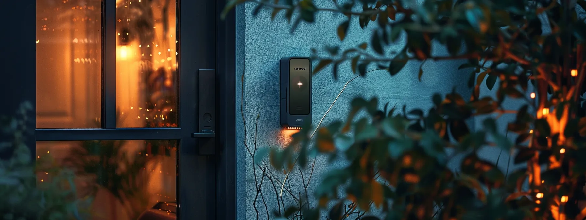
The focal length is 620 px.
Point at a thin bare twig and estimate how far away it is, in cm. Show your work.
Position in the image: (318, 127)
Endpoints: (280, 195), (376, 68)
Size in the image = √((376 - 280)² + (195 - 68)²) = 159 px
True size ≈ 38.9 cm
Distance from the camera = focal length × true size / size in the image = 620 × 38.9 / 159 = 151.7 cm
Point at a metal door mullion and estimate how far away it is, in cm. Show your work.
Position in the image: (107, 134)
Endpoints: (36, 135), (182, 134)
Size in the image = √((182 - 36)² + (135 - 134)²) = 146 px
True size ≈ 34.9 cm
Distance from the camera = focal length × true size / size in the image = 620 × 34.9 / 146 = 148.2 cm
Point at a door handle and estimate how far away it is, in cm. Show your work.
Position in the image: (206, 112)
Endpoints: (206, 69), (206, 154)
Size in the image = 154 - 69 = 85 px
True size ≈ 21.2 cm
Distance from the camera = focal length × true size / size in the image = 620 × 21.2 / 85 = 154.6 cm
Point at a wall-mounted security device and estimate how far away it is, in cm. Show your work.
Position in the image: (295, 91)
Endpoints: (295, 128), (296, 56)
Size in the image = √((296 - 295)² + (128 - 56)²) = 72 px
True size ≈ 17.2 cm
Distance from the camera = focal length × true size / size in the image = 620 × 17.2 / 72 = 148.1 cm
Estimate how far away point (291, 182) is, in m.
1.52
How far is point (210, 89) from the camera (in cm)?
154.7
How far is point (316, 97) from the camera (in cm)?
152.7
